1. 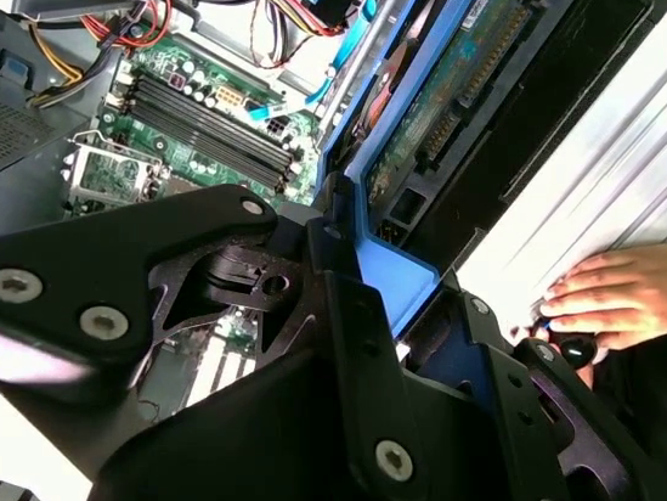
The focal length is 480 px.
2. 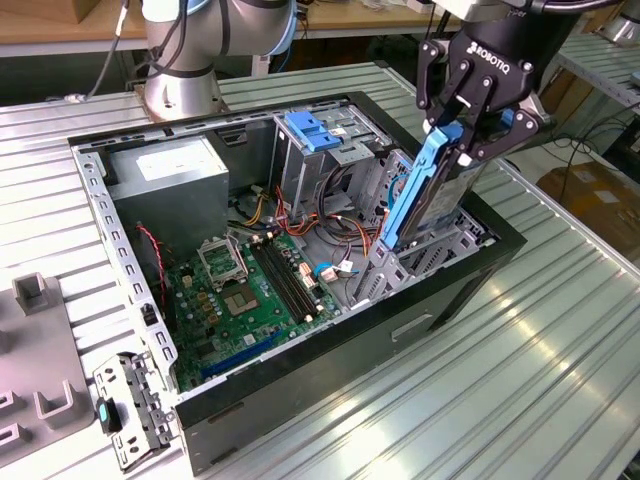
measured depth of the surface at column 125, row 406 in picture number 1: 2.8 in.
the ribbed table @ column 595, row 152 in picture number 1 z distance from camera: 16.0 in.
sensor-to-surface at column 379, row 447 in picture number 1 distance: 2.6 in.
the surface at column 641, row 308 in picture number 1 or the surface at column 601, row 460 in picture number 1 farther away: The surface at column 641, row 308 in picture number 1.
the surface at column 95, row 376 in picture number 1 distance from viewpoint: 2.5 in.
